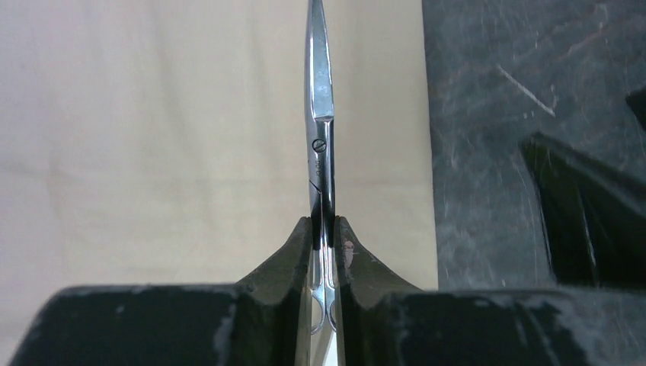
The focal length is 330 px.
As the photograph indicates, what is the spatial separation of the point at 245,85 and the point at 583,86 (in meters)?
0.294

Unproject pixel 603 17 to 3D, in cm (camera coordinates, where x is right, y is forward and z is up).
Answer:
(24.2, 28.7, 14.6)

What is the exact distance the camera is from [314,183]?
136mm

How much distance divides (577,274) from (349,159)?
164mm

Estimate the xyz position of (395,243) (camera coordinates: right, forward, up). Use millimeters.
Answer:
(57, 279, -50)

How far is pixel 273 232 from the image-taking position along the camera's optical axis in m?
0.267

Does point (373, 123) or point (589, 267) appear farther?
point (373, 123)

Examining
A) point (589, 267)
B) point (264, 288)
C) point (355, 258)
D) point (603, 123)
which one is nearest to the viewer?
point (264, 288)

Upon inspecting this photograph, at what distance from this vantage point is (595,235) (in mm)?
156

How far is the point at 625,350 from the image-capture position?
312mm

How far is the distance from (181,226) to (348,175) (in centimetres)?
13.8

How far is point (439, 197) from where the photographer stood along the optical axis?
0.933 ft

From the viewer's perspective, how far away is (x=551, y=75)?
286mm

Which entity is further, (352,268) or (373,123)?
(373,123)

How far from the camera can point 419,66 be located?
0.878 ft

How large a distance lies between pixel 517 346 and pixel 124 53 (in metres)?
0.292

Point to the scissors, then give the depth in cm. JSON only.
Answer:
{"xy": [320, 114], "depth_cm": 12.6}

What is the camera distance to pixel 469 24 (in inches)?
10.77

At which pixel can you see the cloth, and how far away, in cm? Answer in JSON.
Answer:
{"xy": [152, 114], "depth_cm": 24.8}
